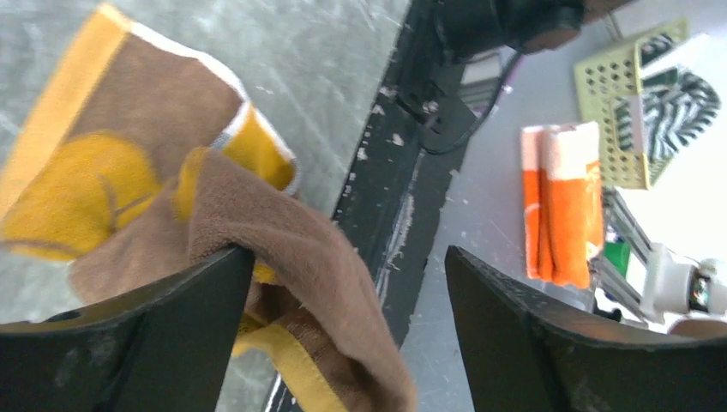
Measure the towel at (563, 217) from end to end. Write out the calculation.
Actual span ≈ 19.0 cm
Edges: (560, 126), (566, 284)
Span in the image = √((566 − 560)² + (284 − 126)²) = 158 px
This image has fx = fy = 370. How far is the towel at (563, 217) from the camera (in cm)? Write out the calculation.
Depth = focal length × actual span ÷ span in the image = 370 × 19.0 ÷ 158 = 44.5 cm
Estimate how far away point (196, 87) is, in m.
0.214
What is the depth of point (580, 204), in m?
0.430
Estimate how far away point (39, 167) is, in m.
0.171
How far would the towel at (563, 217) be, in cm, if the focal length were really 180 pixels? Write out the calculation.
Depth = focal length × actual span ÷ span in the image = 180 × 19.0 ÷ 158 = 21.6 cm
